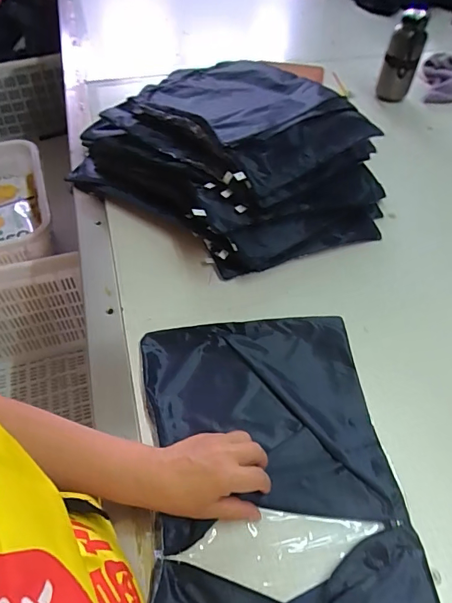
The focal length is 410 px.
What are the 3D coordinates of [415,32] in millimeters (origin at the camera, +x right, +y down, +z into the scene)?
(397, -563, 863)

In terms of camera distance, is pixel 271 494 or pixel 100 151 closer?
pixel 271 494

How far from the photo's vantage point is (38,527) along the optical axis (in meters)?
0.23

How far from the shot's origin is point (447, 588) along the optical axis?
388mm

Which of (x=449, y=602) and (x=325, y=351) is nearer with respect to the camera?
(x=449, y=602)

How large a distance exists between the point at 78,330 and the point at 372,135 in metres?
1.07

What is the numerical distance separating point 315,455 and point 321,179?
36.4 cm

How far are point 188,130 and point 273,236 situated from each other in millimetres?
202

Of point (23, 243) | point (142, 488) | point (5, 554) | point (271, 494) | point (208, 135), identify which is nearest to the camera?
point (5, 554)

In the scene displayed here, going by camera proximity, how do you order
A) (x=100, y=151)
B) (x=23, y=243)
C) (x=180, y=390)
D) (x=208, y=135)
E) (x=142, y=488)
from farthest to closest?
(x=23, y=243)
(x=100, y=151)
(x=208, y=135)
(x=180, y=390)
(x=142, y=488)

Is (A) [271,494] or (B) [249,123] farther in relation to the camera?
(B) [249,123]

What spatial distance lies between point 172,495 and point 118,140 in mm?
551

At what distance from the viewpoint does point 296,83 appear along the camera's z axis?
2.315 feet

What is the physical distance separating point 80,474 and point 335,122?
0.58 meters

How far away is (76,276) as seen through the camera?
1190mm

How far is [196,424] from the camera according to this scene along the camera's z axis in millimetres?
475

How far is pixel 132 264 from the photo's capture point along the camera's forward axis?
26.26 inches

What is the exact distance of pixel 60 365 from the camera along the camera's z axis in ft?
4.67

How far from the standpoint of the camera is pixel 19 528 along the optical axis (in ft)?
0.71

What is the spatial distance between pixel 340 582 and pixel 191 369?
26.6cm

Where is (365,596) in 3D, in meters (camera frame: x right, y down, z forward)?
(0.127, 0.269, 0.377)

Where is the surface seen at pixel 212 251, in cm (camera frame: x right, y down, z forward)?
(-2.0, -7.6, 62.1)

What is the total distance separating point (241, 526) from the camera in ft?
1.35
